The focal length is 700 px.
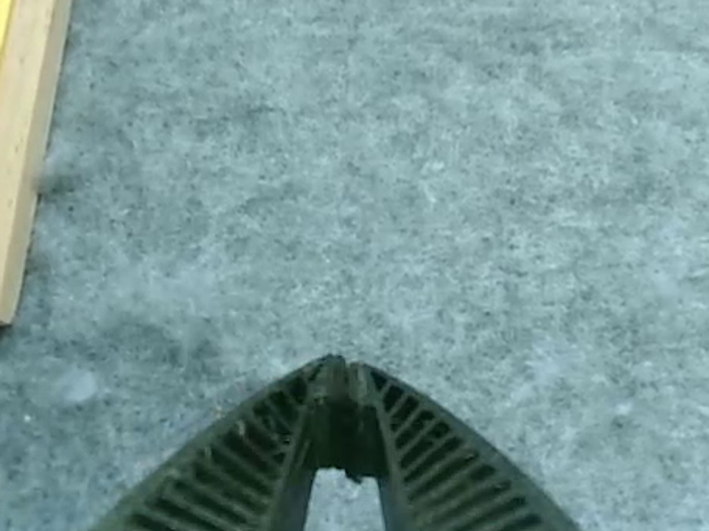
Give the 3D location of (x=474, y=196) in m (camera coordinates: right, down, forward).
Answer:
(0.028, -0.016, 0.163)

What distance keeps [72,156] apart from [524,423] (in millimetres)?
119

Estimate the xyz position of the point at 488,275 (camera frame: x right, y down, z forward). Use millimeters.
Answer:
(31, 2, 158)

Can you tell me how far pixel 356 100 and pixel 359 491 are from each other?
0.090m

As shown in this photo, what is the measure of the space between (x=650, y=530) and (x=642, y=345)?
3.8cm

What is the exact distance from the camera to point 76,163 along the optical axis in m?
0.166

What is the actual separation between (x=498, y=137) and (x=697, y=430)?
0.079m

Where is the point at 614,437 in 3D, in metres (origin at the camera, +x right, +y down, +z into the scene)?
(0.055, 0.037, 0.148)

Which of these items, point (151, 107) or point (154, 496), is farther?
point (151, 107)

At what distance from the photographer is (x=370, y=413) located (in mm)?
112

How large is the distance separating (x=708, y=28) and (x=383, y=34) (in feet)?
0.276

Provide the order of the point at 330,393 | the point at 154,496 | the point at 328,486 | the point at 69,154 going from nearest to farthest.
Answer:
the point at 154,496 → the point at 330,393 → the point at 328,486 → the point at 69,154

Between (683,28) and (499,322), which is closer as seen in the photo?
(499,322)

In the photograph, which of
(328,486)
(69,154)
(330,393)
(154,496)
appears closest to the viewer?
(154,496)

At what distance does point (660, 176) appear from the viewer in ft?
0.538

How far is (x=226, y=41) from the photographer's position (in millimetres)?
175

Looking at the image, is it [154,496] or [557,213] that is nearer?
[154,496]

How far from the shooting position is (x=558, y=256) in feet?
0.521

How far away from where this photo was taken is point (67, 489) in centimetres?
14.7

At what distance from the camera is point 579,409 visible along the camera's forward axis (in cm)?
15.0

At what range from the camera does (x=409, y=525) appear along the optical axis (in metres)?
0.088

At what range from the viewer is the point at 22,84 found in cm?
16.3

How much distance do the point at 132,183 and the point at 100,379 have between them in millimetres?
45
